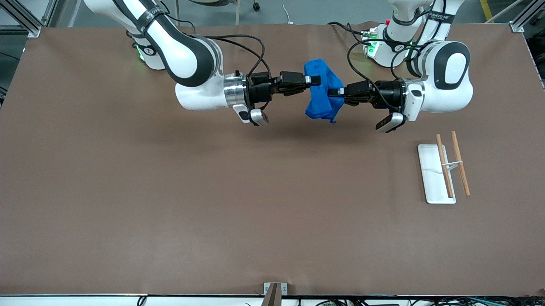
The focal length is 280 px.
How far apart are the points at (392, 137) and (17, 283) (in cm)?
151.4
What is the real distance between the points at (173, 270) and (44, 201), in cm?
59.8
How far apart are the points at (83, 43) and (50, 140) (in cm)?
52.0
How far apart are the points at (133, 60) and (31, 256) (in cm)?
90.1
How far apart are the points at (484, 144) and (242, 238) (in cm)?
105.0
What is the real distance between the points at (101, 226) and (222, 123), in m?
0.614
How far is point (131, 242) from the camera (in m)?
1.037
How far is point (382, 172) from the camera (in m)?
1.109
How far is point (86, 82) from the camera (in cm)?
129.4
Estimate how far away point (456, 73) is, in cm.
66.1
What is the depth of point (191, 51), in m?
0.563
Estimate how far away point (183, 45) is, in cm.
56.1
